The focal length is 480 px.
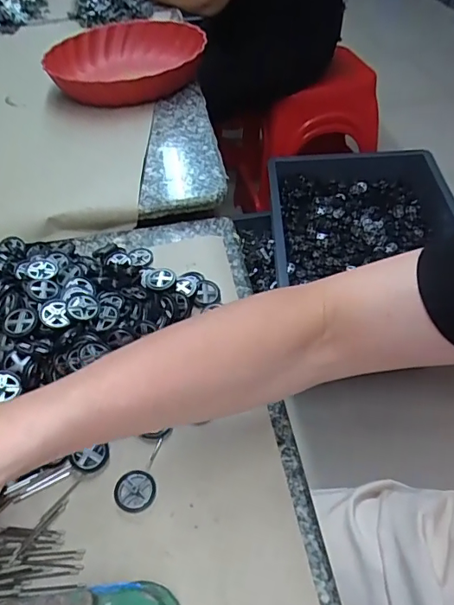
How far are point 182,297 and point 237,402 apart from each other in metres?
0.15

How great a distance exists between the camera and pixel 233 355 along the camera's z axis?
27.5 centimetres

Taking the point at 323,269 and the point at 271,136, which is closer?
the point at 323,269

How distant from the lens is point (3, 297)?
0.40m

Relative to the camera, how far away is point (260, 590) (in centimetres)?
28.2

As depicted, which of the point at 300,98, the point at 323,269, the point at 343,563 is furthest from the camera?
the point at 300,98

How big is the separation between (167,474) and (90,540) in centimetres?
6.4

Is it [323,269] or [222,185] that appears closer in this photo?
[222,185]

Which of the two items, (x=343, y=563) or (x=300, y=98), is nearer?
(x=343, y=563)

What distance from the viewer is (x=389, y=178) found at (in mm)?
1247

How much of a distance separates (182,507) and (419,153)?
1158 mm

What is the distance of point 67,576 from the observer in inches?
11.54

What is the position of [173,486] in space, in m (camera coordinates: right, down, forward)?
(-0.037, 0.126, 0.329)

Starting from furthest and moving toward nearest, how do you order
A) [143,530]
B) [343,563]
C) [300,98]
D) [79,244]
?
1. [300,98]
2. [79,244]
3. [343,563]
4. [143,530]

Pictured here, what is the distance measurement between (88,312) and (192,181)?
226mm

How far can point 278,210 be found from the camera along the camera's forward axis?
1.20m

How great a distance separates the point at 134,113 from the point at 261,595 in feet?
1.99

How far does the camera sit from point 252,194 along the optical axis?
58.68 inches

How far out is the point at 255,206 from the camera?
4.820ft

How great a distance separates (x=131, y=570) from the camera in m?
0.29

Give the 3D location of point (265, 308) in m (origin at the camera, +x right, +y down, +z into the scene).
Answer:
(0.023, 0.003, 0.293)

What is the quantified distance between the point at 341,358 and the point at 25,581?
0.779 feet

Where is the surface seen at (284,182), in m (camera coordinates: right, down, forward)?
(0.144, -0.303, 1.233)
